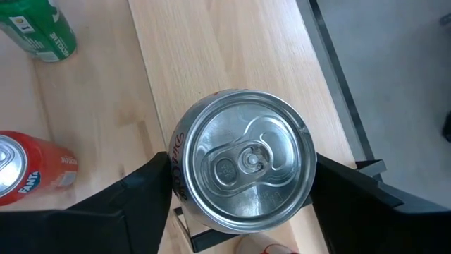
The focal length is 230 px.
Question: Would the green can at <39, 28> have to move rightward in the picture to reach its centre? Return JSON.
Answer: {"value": "yes"}

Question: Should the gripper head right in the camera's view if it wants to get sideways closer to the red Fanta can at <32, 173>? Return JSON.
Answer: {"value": "no"}

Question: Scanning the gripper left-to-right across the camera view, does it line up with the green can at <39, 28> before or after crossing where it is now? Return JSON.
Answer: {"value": "before"}

